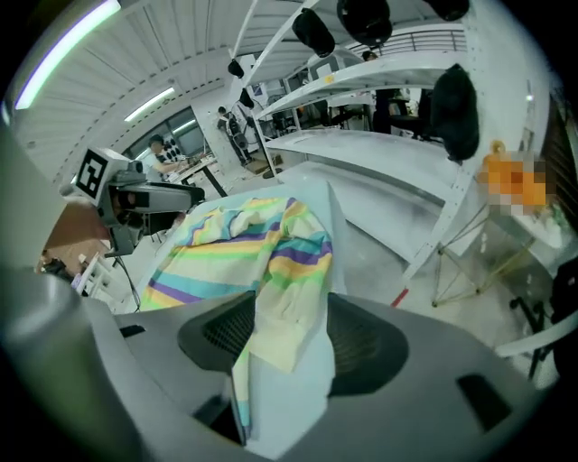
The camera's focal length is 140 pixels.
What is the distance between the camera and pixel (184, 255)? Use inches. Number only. 13.4
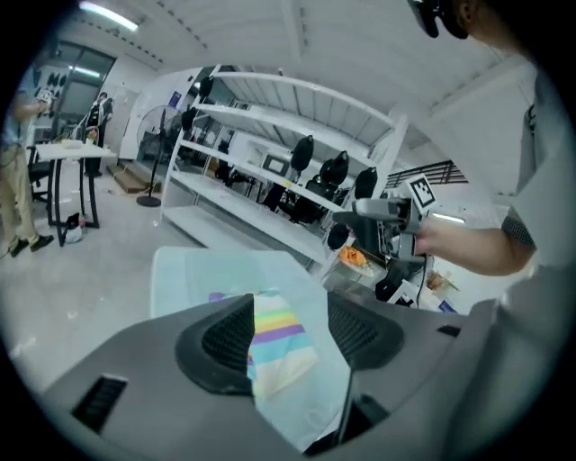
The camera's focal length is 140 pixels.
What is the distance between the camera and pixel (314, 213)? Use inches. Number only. 76.5
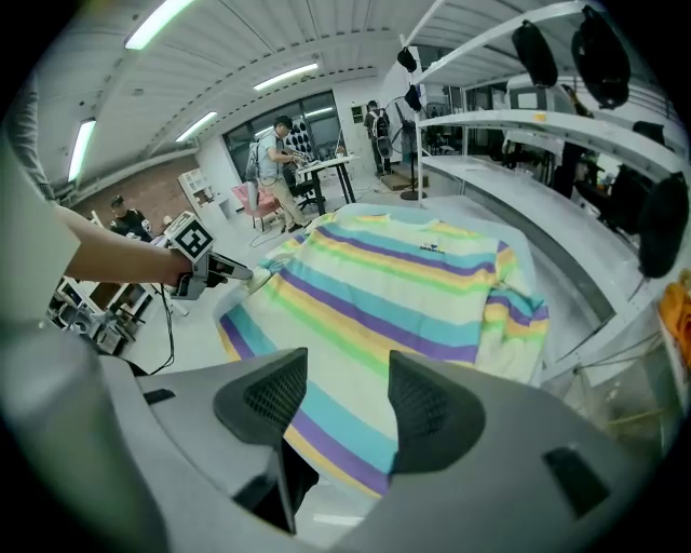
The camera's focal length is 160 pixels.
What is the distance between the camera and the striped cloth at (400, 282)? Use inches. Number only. 11.2
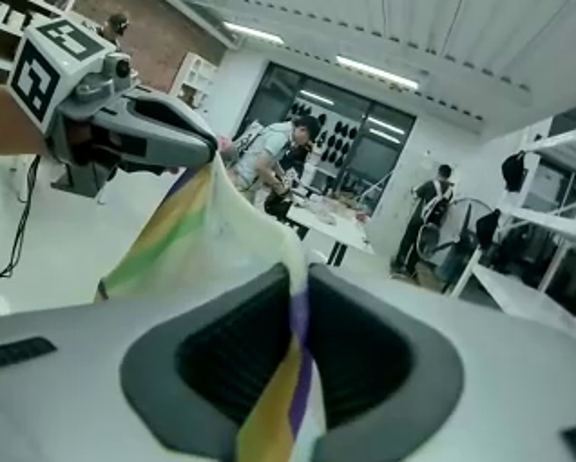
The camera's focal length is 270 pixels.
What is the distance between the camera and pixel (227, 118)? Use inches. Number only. 189.3
